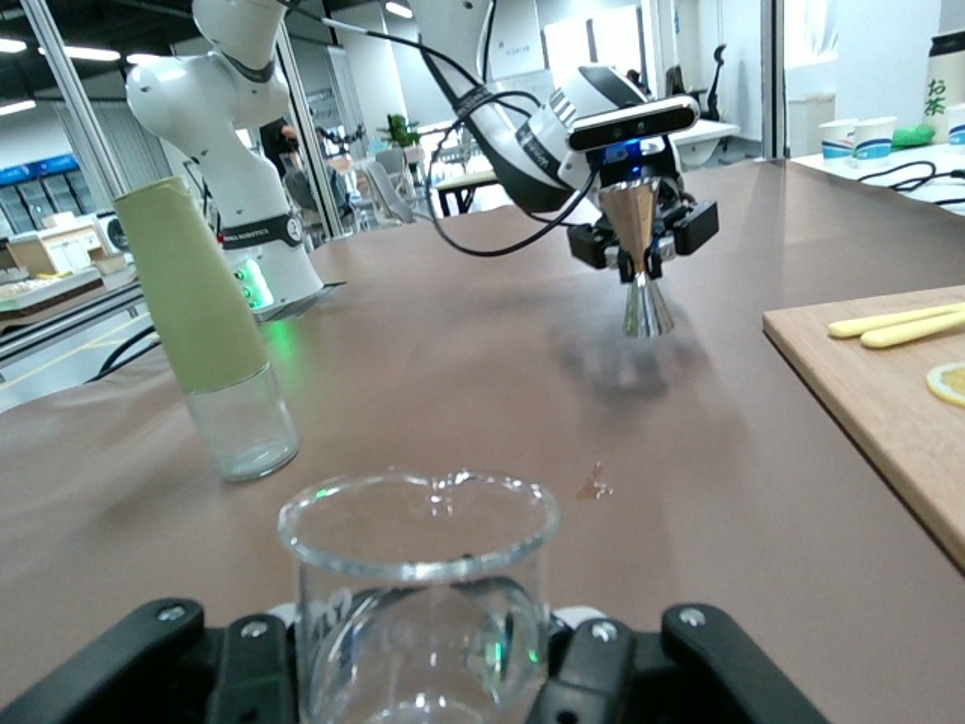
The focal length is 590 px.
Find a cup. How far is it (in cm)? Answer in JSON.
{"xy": [424, 617], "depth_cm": 10.2}
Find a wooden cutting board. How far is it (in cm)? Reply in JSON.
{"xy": [876, 392], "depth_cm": 38.0}
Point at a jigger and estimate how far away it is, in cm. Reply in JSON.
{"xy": [628, 202], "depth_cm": 39.8}
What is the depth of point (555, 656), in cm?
11.8
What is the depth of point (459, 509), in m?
0.170
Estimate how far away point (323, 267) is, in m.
1.285
